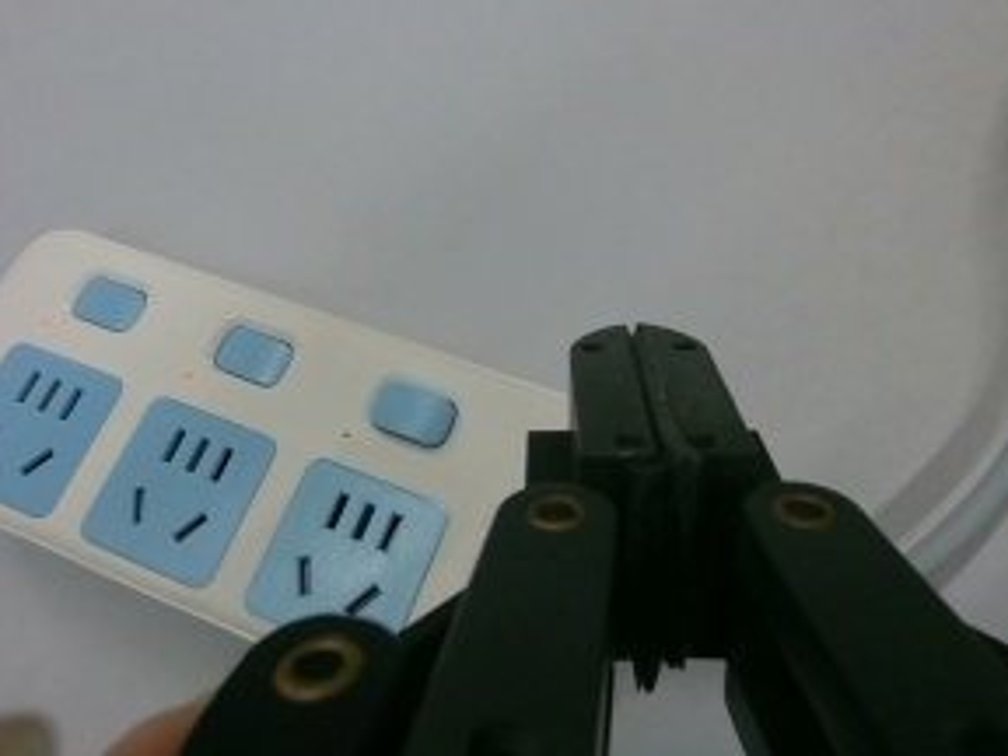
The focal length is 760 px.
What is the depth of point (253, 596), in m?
0.158
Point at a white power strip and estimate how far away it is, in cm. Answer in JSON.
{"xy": [243, 449], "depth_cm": 17.0}
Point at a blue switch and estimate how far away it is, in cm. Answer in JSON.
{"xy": [253, 358], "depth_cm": 17.8}
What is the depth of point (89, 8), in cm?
27.0
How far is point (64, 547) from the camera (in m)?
0.165
